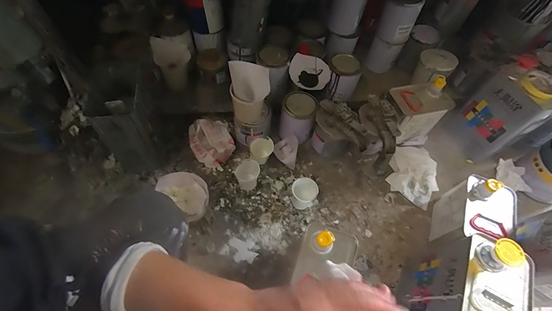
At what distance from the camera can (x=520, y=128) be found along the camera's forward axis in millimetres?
739

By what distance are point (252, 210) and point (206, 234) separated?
134 millimetres

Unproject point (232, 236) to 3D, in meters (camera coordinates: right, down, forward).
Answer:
(-0.114, 0.209, 0.706)

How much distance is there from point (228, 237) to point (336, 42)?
723mm

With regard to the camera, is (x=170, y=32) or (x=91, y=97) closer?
(x=91, y=97)

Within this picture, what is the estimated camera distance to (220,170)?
80.8cm

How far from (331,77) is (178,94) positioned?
0.480 meters

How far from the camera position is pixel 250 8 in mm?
725

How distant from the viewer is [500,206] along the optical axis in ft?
2.112

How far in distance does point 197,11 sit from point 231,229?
0.626 meters

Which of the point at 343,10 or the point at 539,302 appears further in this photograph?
the point at 343,10

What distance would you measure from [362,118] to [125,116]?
613 millimetres

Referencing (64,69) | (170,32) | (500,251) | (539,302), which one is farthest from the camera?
(170,32)

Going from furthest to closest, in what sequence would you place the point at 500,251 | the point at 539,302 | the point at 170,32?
the point at 170,32, the point at 539,302, the point at 500,251

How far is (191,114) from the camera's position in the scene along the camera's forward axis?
84.8 centimetres

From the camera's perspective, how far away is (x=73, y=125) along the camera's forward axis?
639 millimetres

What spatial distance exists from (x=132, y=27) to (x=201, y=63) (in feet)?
0.755

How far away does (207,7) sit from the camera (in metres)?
0.781

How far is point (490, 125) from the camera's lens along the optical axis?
2.583 ft

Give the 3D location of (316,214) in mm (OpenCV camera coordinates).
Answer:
(114, 165, 760)

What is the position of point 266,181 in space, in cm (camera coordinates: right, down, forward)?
(-2.9, 7.7, 79.6)

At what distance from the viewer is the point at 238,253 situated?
27.02 inches

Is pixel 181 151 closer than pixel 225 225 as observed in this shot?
No
